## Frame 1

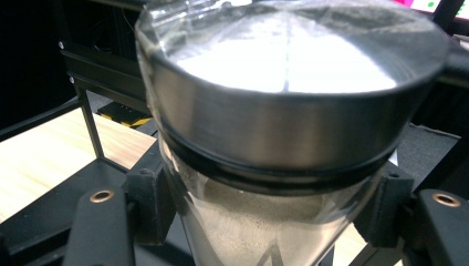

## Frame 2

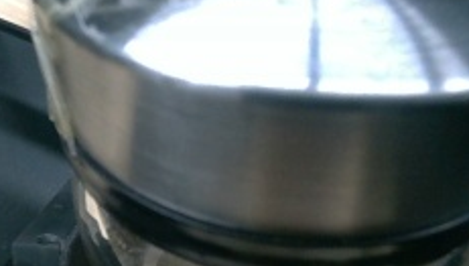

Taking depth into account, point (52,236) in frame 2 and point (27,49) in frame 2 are 298 millimeters apart.
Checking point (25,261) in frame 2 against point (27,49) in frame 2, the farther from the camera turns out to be point (27,49) in frame 2.
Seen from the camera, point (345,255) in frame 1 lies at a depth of 331 millimeters.
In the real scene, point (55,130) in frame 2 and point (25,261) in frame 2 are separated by 217 millimeters, point to point.
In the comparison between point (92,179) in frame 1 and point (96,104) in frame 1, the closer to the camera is point (92,179) in frame 1.
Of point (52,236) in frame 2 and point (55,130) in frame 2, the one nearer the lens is point (52,236) in frame 2.
